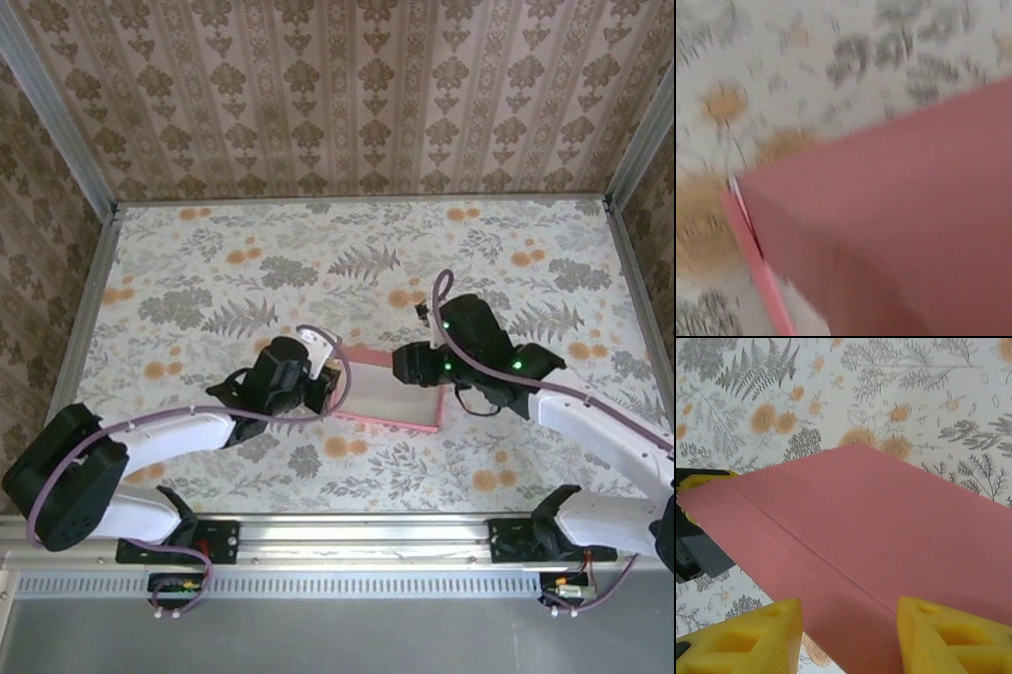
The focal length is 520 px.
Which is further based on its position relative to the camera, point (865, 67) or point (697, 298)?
point (865, 67)

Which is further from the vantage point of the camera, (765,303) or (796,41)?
(796,41)

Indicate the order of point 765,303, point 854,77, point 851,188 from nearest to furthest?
point 765,303
point 851,188
point 854,77

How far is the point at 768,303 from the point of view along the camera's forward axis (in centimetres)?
17.3

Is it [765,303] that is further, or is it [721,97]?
[721,97]

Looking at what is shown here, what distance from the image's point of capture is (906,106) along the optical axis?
223 mm

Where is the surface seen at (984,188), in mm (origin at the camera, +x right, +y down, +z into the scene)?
(55, 8, 204)

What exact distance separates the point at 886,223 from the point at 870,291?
0.027 meters

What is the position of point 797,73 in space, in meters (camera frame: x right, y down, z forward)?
(-0.020, -0.041, 0.226)

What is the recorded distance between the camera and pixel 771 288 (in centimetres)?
17.5

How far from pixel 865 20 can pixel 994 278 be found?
133mm

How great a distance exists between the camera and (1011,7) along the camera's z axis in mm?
260

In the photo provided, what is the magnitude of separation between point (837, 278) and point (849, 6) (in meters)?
0.135

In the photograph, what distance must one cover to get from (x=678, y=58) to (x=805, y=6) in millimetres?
65

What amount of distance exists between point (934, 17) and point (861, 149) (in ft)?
0.279

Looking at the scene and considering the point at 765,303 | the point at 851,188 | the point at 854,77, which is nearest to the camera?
the point at 765,303

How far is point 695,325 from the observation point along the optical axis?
0.170 metres

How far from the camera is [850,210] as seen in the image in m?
0.192

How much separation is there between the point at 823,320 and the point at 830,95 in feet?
0.315

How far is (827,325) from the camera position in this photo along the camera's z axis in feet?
0.568

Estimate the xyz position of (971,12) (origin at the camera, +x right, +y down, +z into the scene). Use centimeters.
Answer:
(6.2, -7.5, 25.5)

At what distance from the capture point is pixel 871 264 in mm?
181

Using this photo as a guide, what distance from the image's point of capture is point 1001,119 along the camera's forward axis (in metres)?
0.223
